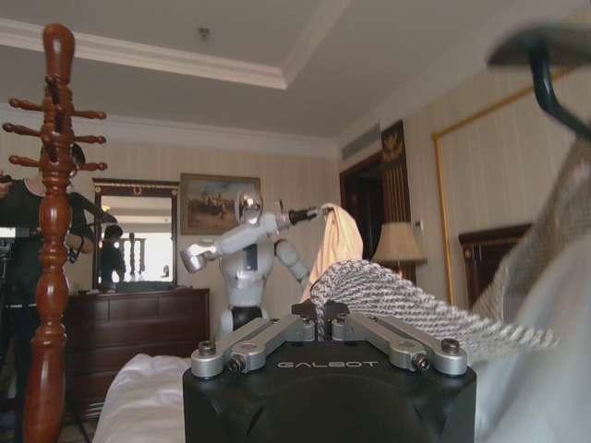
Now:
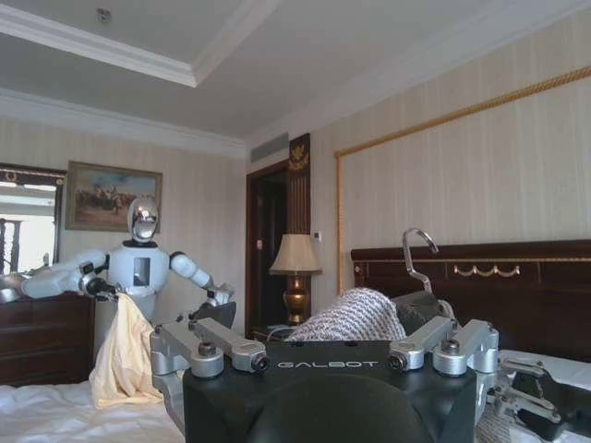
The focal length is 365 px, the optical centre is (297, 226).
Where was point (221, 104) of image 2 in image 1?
[310, 104]
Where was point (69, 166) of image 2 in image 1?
[181, 178]
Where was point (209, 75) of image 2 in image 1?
[298, 74]
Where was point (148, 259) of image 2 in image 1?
[255, 245]
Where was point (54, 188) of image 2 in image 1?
[170, 201]
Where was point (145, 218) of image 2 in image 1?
[250, 205]
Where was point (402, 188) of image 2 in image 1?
[514, 160]
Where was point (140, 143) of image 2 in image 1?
[239, 152]
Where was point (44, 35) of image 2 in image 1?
[158, 61]
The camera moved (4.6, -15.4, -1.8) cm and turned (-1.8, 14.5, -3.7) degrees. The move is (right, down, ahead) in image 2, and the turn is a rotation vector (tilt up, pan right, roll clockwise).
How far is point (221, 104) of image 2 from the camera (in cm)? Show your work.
Same point in image 1: (310, 104)
Lens distortion: small
Corrected for the turn = (310, 104) rotated by (1.8, -14.5, 3.7) degrees = (225, 86)
Parallax in y = 86 - 104 = -18 px
Pixels from centre = 86 - 226 = -140 px
Depth = (focal length × move down - pixels from centre × move ahead) / parallax = (365 × (-15.4) - (-140) × (-1.8)) / (-18) = (-5621 - 252) / (-18) = -5873 / (-18) = 326.3 cm
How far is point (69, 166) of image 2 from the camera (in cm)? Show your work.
Same point in image 1: (181, 178)
Lens distortion: small
Corrected for the turn = (181, 178) rotated by (1.8, -14.5, 3.7) degrees = (71, 148)
Parallax in y = 148 - 166 = -18 px
Pixels from centre = 148 - 226 = -78 px
Depth = (focal length × move down - pixels from centre × move ahead) / parallax = (365 × (-15.4) - (-78) × (-1.8)) / (-18) = (-5621 - 140.4) / (-18) = -5761.4 / (-18) = 320.1 cm
